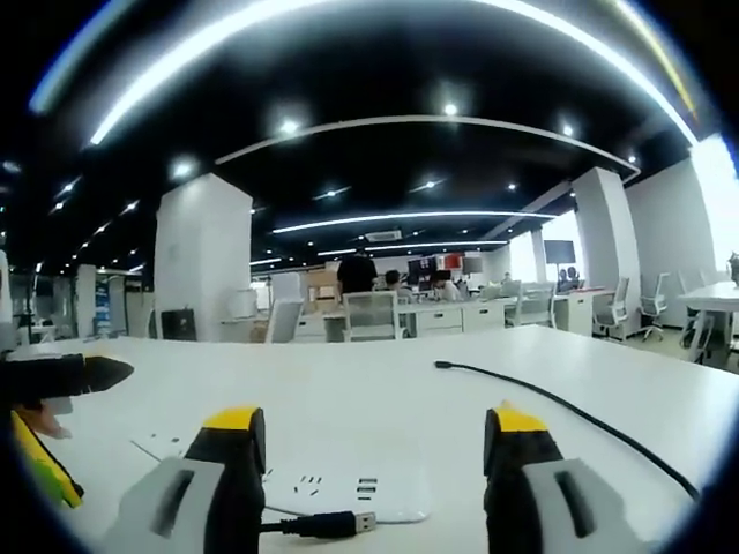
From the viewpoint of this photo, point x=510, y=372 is 33.7 cm away.
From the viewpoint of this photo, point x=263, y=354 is 60.3 cm away.
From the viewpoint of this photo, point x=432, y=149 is 303.8 cm away.
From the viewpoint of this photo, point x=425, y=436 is 20.3 cm away.
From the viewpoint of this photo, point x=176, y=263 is 214.2 cm away.
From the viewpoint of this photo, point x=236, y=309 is 223.1 cm away.
